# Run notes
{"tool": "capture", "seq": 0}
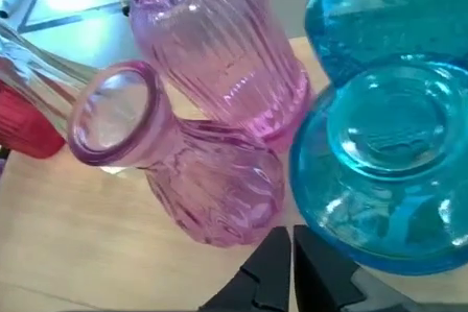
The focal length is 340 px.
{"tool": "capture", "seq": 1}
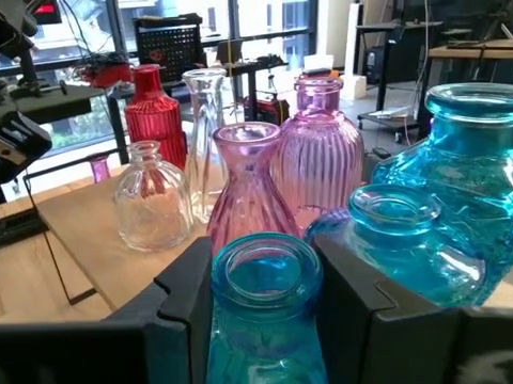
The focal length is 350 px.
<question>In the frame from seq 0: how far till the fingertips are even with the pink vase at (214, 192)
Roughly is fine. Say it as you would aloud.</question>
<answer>four centimetres</answer>
